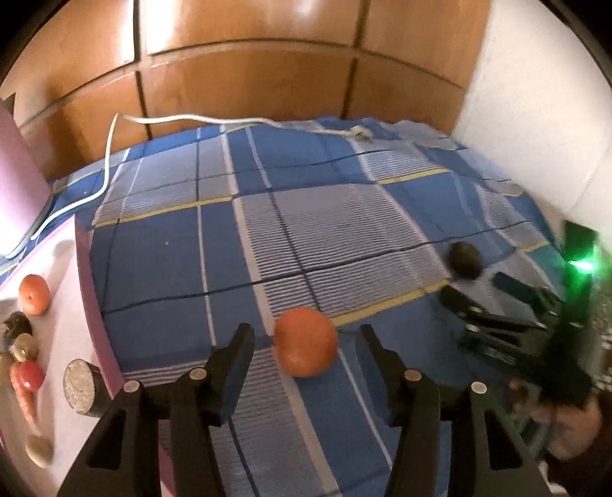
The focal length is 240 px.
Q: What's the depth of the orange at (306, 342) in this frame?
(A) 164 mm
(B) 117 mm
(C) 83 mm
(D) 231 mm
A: (B)
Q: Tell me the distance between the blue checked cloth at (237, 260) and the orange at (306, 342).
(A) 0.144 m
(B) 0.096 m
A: (B)
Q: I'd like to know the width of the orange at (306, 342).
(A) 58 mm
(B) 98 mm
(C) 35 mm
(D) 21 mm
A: (C)
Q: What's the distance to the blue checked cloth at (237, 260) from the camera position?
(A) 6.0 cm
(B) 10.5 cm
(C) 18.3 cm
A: (C)
